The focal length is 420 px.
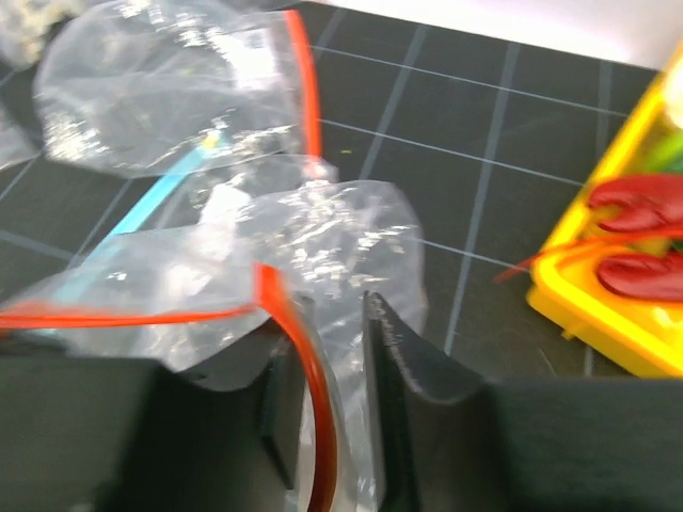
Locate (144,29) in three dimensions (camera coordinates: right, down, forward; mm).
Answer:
(-205, -233, 426)

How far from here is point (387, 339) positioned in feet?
0.326

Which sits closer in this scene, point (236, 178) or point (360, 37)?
point (236, 178)

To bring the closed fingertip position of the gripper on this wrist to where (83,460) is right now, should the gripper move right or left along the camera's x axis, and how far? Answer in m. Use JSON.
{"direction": "left", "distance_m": 0.016}

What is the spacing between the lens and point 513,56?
0.474 meters

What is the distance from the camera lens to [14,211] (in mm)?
374

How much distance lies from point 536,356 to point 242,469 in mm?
300

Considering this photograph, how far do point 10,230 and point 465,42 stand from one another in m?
0.508

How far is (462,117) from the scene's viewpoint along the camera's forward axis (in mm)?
428

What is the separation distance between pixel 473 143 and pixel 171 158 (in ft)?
0.931

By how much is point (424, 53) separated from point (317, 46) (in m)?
0.123

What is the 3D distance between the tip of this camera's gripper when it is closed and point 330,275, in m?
0.182

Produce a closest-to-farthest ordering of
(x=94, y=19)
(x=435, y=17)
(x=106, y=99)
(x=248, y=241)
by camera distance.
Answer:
(x=248, y=241)
(x=106, y=99)
(x=94, y=19)
(x=435, y=17)

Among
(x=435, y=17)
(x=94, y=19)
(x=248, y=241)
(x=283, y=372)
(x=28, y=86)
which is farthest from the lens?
(x=435, y=17)

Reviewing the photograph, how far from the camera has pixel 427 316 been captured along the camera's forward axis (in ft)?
1.077

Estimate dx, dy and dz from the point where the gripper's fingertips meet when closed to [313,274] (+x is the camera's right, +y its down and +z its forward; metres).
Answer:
(-0.021, -0.003, 0.178)

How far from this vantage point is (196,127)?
0.371 meters

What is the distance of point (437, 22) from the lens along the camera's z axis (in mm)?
503

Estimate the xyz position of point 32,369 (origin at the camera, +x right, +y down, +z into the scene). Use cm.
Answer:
(-2.6, 1.0, 3.4)

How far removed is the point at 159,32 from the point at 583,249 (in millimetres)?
443

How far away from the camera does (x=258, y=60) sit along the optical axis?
45.4 cm

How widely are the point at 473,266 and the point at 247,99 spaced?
256 mm

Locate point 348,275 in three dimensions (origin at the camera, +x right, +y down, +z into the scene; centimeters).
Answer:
(0.4, 1.6, 33.5)

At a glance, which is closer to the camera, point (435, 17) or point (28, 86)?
point (28, 86)

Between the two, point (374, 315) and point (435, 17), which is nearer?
point (374, 315)

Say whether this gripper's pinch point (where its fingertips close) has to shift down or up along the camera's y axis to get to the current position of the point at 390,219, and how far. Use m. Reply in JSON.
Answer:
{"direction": "up", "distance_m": 0.050}

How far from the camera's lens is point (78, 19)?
1.303ft
